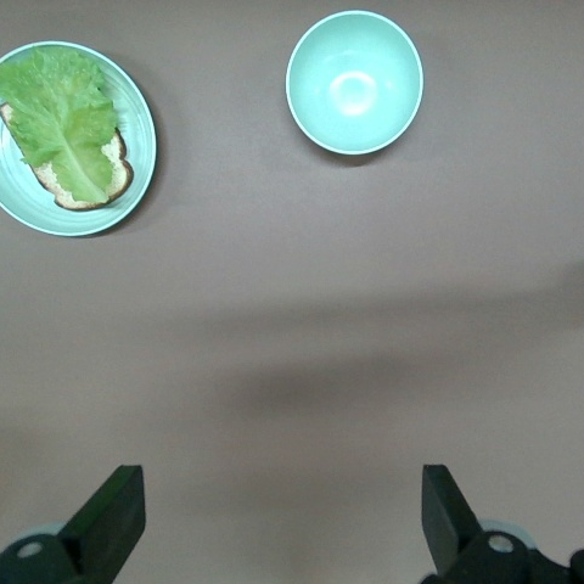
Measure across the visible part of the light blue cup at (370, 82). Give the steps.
Physical span ≈ 13.5 cm
Opposite edges: (286, 82), (422, 82)
Span in the image = 422 − 286 = 136 px
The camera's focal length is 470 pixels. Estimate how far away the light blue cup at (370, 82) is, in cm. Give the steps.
Depth = focal length × physical span ÷ span in the image = 470 × 13.5 ÷ 136 = 46.7 cm
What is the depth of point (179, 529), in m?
0.607
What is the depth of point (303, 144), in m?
0.522
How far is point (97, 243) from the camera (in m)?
0.542
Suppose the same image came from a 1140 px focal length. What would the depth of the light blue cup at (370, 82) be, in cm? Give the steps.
Depth = focal length × physical span ÷ span in the image = 1140 × 13.5 ÷ 136 = 113.2 cm
